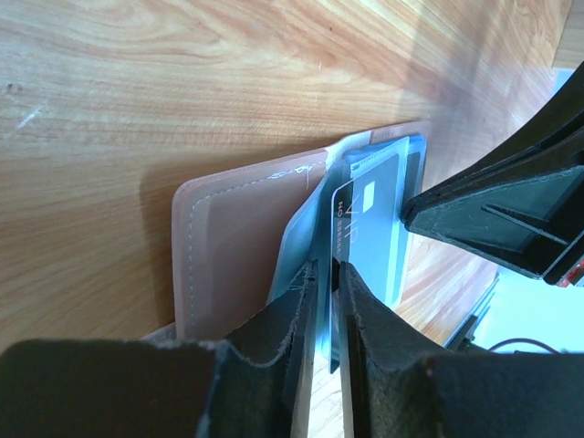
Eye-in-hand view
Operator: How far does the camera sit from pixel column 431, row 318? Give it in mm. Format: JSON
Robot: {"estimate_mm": 373}
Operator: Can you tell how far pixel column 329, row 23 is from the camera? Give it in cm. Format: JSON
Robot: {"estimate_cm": 12.6}
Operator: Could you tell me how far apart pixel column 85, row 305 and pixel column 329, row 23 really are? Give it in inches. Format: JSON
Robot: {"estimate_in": 4.2}
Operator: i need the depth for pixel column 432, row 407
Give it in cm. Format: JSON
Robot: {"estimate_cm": 3.0}
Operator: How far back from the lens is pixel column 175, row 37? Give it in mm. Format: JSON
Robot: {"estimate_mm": 88}
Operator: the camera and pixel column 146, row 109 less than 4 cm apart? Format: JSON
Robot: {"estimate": false}
